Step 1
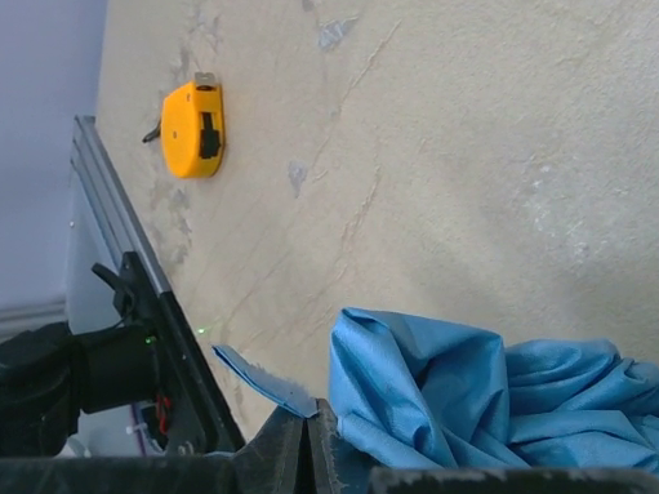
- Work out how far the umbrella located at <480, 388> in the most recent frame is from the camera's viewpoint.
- 5 inches
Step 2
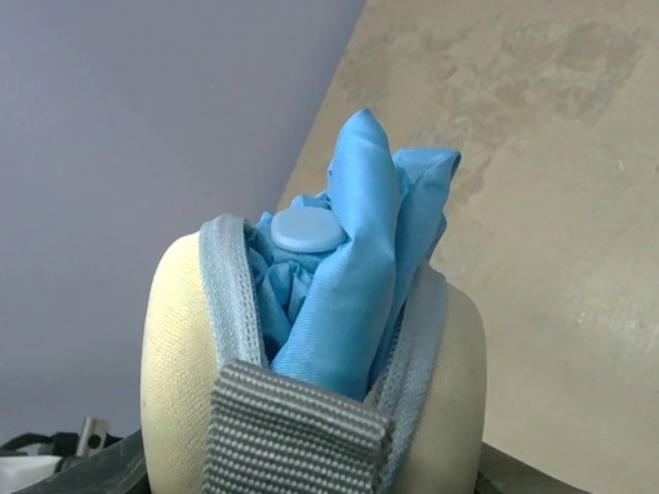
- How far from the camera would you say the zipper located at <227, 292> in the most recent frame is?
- 4 inches
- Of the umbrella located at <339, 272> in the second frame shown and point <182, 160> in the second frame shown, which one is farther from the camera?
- point <182, 160> in the second frame shown
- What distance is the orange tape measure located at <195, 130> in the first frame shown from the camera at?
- 13 inches
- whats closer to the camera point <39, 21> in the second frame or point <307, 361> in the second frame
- point <307, 361> in the second frame
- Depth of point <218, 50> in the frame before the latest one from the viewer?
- 13 inches
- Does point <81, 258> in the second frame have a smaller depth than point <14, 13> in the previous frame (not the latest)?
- no
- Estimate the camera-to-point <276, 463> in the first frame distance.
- 3 inches
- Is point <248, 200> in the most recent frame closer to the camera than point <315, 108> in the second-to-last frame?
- no
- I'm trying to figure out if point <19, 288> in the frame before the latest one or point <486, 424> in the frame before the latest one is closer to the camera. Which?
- point <486, 424> in the frame before the latest one
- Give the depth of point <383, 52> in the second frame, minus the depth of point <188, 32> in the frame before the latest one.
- 12 inches
